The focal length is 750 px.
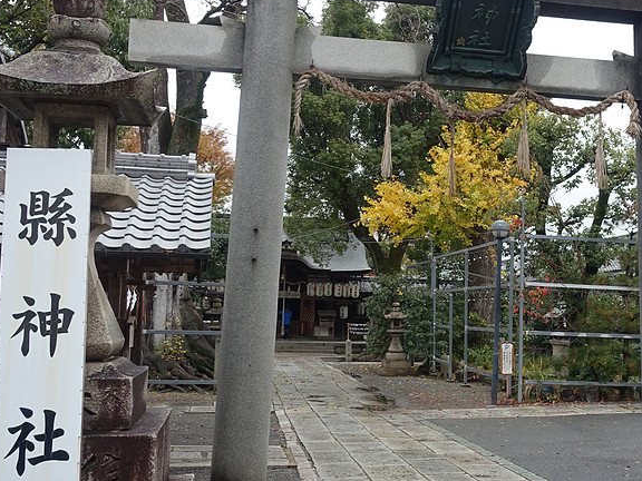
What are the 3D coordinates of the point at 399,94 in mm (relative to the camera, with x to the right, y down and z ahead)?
(655, -1214, 6130)

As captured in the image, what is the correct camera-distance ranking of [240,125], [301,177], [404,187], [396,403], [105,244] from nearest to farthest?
[240,125] < [105,244] < [396,403] < [404,187] < [301,177]

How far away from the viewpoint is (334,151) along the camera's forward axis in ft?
80.4

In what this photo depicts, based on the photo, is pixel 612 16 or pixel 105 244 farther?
pixel 105 244

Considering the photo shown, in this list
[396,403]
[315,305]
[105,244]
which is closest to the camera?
[105,244]

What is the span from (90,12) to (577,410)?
10519mm

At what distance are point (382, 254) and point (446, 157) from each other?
7.74m

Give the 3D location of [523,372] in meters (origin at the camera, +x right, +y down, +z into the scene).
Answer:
(3.81, 2.49, 13.73)

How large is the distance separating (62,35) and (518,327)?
421 inches

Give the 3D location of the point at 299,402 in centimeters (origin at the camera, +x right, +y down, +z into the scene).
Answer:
(-36, 288, 1343)

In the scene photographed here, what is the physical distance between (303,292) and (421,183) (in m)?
12.0

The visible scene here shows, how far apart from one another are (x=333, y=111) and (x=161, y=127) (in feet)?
25.4

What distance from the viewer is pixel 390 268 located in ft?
84.7

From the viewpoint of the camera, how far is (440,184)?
59.0 feet

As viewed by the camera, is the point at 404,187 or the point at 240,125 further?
the point at 404,187

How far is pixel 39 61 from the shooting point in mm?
4532

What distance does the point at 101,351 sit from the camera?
4.38m

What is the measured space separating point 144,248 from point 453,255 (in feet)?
26.3

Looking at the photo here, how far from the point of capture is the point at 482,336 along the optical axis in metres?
17.5

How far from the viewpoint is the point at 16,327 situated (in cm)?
388

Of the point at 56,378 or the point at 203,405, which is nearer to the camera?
the point at 56,378

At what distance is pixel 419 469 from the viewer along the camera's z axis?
7.98 meters

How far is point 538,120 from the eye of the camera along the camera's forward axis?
60.6 ft
